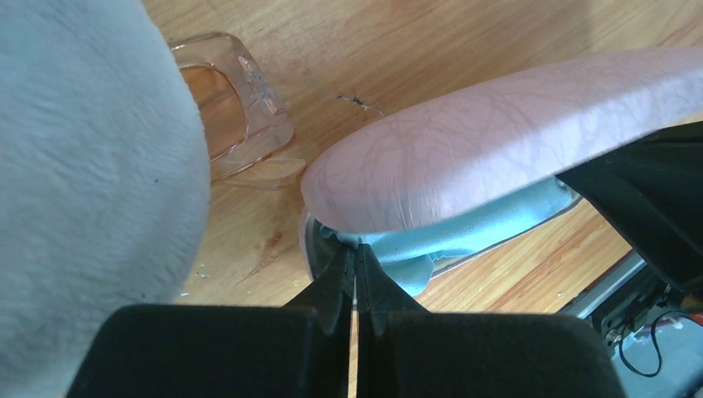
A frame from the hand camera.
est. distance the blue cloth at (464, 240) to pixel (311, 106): 4 inches
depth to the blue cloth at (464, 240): 6 inches
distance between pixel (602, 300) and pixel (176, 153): 14 inches
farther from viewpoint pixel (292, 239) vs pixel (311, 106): Pixel (292, 239)
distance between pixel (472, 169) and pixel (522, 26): 4 inches
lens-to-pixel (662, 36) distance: 8 inches
